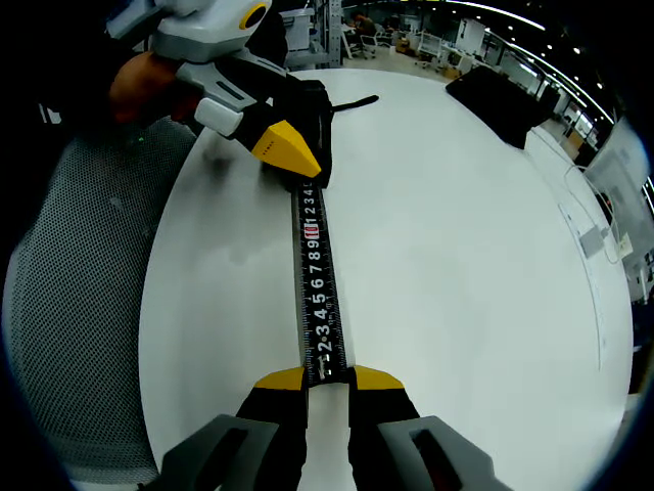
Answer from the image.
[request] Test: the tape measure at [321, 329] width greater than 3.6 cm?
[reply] No
